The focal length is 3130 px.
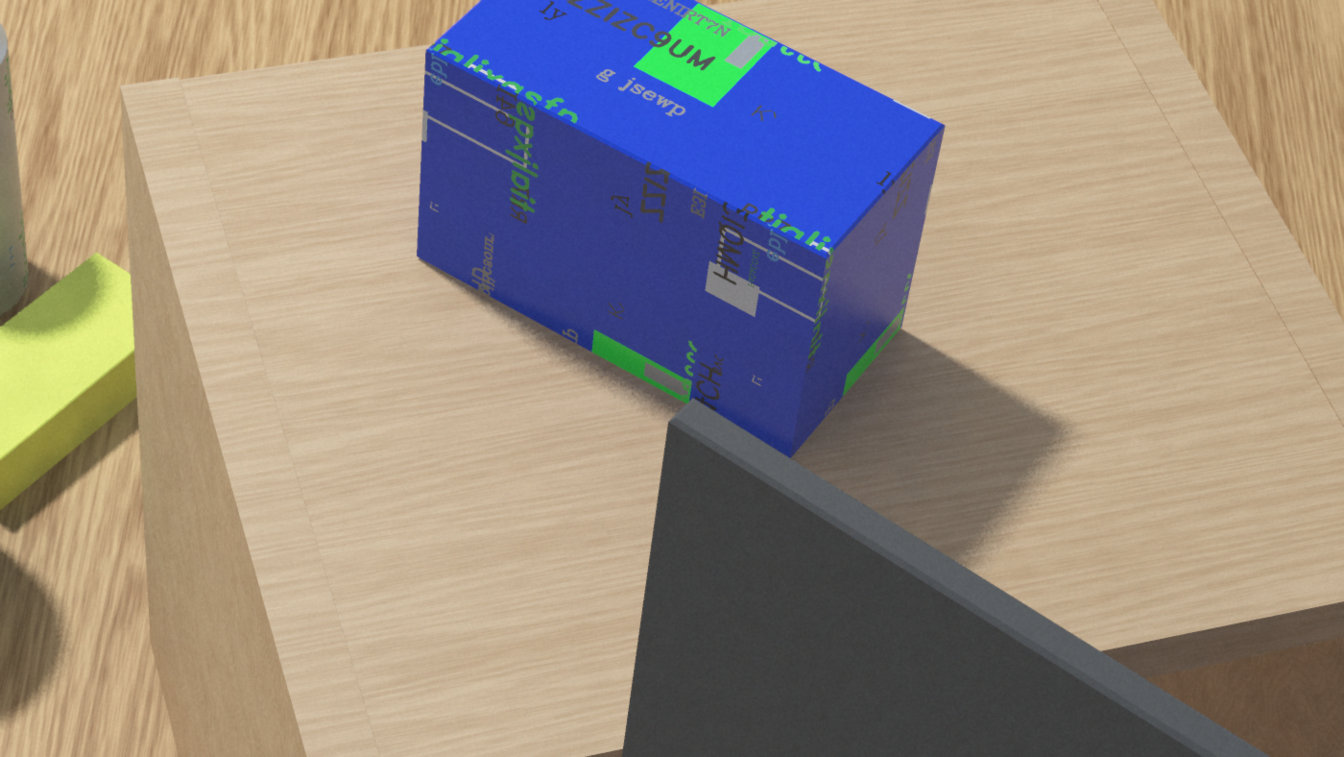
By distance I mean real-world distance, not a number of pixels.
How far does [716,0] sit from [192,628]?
51.3 cm

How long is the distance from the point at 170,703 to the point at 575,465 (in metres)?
0.310

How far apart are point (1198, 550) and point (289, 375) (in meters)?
0.256

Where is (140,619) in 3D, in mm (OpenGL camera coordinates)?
(-196, -89, -1154)

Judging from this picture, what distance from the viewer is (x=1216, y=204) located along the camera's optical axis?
3.115 ft

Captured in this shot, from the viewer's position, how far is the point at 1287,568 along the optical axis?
857 millimetres

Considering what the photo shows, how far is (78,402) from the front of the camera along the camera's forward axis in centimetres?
118.8

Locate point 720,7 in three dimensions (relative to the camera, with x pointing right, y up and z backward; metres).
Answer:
(0.015, 0.117, -0.989)

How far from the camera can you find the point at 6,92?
116.9cm

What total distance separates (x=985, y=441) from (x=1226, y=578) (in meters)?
0.077

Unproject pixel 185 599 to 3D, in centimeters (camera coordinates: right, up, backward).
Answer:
(-15.6, -7.1, -100.4)

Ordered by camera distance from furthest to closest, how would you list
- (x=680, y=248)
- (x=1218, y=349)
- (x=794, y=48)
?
(x=794, y=48)
(x=1218, y=349)
(x=680, y=248)

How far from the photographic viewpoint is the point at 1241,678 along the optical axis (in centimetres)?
98.8

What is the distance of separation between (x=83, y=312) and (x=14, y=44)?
0.189 meters

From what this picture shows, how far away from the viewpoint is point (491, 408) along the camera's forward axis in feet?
2.852

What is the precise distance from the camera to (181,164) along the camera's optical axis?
92.0 centimetres

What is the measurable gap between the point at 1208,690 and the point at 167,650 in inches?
14.09

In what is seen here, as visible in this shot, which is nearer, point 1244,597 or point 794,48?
point 1244,597

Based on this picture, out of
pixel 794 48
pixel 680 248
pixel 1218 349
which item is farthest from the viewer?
pixel 794 48

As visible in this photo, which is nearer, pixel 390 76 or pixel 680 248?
pixel 680 248

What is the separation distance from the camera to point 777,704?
0.631 meters

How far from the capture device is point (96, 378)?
1193mm

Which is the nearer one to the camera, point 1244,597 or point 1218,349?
point 1244,597
